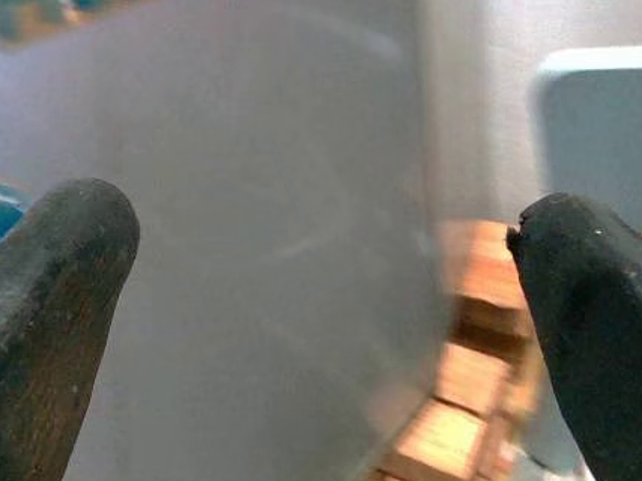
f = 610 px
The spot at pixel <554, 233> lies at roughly 0.091 metres from the camera.
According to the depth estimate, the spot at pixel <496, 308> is 0.881 metres from the camera.
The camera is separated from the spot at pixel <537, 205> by 0.100 metres.
